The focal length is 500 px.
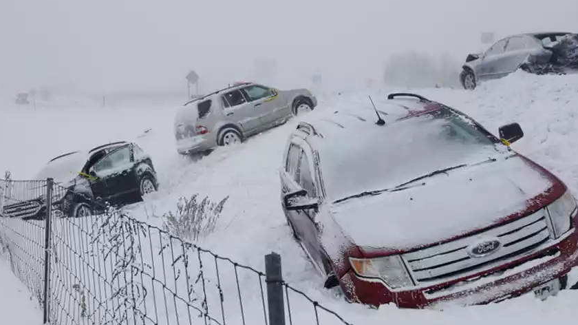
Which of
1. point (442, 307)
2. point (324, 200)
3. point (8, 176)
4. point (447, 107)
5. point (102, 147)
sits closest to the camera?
point (442, 307)

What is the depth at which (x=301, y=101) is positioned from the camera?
16045 mm

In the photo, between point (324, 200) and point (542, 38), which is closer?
point (324, 200)

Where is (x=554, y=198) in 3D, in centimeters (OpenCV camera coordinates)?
(206, 28, 394)

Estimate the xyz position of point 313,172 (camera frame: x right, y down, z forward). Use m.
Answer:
(0.25, 0.10, 5.14)

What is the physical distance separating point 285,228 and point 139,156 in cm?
684

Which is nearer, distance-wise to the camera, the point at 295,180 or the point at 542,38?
the point at 295,180

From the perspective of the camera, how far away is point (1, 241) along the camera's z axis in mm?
7657

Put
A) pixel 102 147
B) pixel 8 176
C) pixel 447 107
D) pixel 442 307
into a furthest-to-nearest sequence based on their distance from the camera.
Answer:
pixel 102 147, pixel 8 176, pixel 447 107, pixel 442 307

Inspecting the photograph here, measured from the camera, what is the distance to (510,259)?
3676 mm

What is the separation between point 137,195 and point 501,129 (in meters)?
9.27

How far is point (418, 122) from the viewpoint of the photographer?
17.5ft

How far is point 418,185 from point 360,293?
3.79 feet

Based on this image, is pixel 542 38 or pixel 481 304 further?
pixel 542 38

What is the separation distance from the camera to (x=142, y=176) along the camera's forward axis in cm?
1256

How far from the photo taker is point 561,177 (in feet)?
21.5

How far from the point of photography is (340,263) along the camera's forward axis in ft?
13.3

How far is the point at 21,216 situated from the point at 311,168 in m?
4.17

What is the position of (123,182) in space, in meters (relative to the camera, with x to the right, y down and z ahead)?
(-4.00, 0.49, 11.97)

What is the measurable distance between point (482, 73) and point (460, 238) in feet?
38.2

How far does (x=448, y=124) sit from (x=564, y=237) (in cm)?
181

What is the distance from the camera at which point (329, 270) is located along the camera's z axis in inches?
178

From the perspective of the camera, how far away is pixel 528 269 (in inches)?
144
